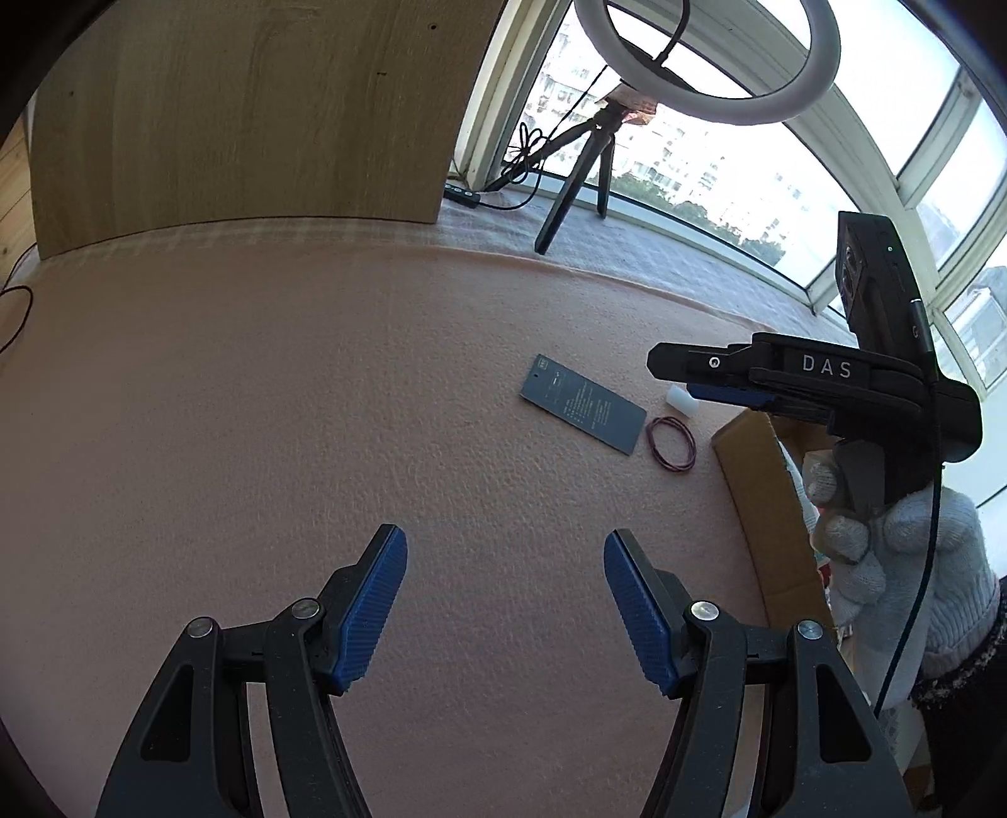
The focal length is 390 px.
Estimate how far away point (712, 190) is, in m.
0.513
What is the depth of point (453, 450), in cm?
22.9
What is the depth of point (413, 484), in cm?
21.0
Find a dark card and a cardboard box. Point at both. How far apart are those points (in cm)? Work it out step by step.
Dark card: pixel (554, 387), depth: about 27.7 cm
Cardboard box: pixel (746, 447), depth: about 27.0 cm
Offset in the image plane: about 16.6 cm
Depth offset = 27.7 - 27.0 = 0.7 cm
Total distance = sqrt(offset in the image plane^2 + depth offset^2) = sqrt(16.6^2 + 0.7^2) = 16.6 cm
